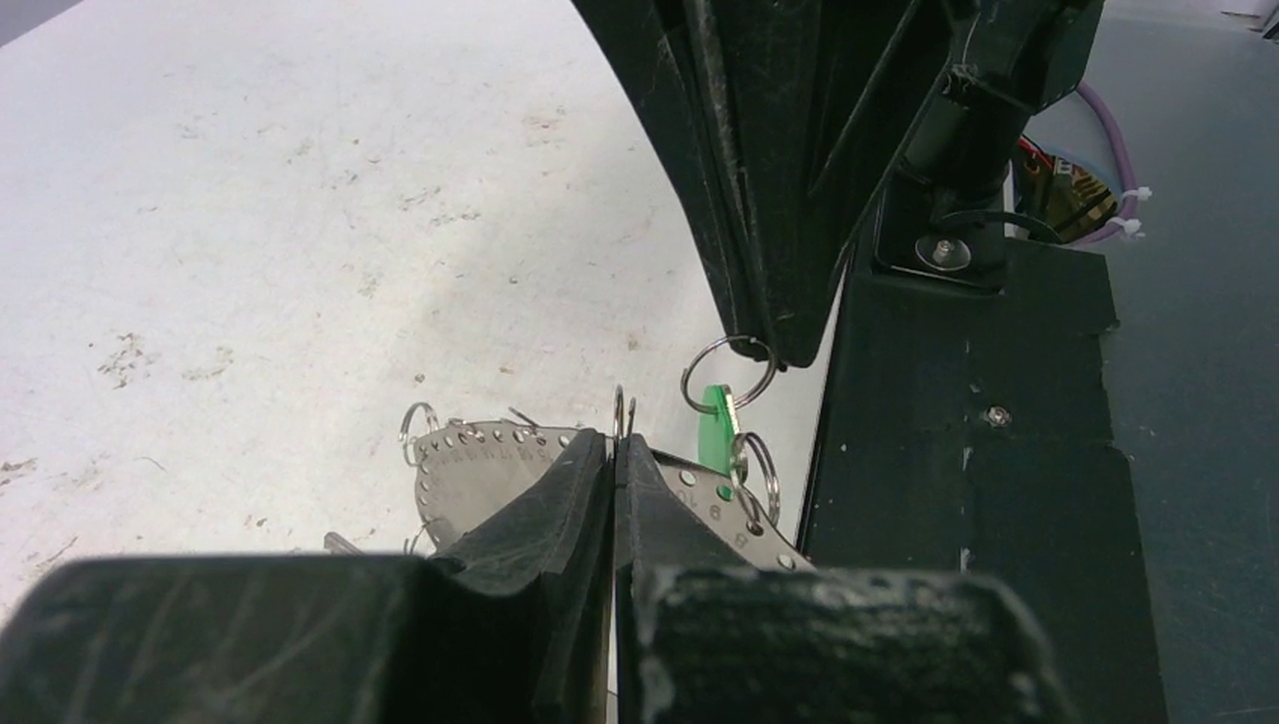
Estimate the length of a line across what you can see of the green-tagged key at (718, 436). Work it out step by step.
Real size ≈ 2.1 cm
Edge pixels: (718, 385), (718, 471)
Size in the image = 471 − 385 = 86 px
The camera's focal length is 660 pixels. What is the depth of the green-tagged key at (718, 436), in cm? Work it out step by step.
Distance from the camera = focal length × real size ÷ size in the image = 660 × 2.1 ÷ 86 = 16.1 cm
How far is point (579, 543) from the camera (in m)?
0.087
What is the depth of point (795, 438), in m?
0.303
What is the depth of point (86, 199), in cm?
41.9
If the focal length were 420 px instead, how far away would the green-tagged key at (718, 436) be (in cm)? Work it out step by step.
Distance from the camera = focal length × real size ÷ size in the image = 420 × 2.1 ÷ 86 = 10.3 cm
